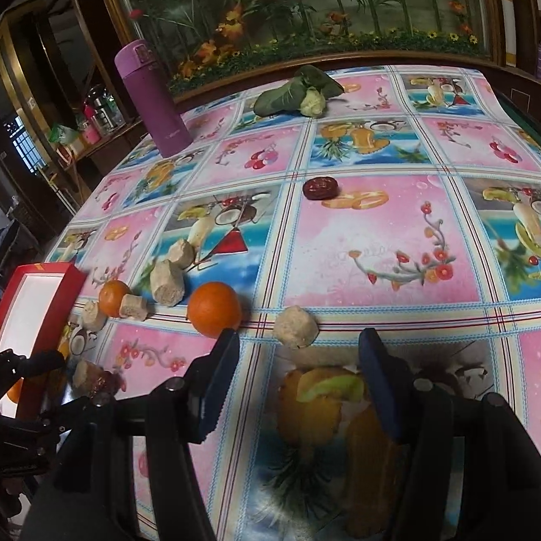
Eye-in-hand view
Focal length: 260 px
Scanning the photo from top to bottom, do you reach the lone date after the banana chunk? Format: JSON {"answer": "no"}
Using a heat-style depth colormap where near is light and far is dark, would the orange @ [214, 309] or the lone date be the darker patch? Answer the orange @ [214, 309] or the lone date. Format: JSON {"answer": "the lone date"}
Suppose the lone date stays put and the orange @ [214, 309] gets nudged toward it. Seen from the camera, does the orange @ [214, 309] slide left or right? Format: JSON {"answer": "right"}
Is it untrue that the banana chunk is not right of the orange @ [214, 309]? Format: JSON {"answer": "yes"}
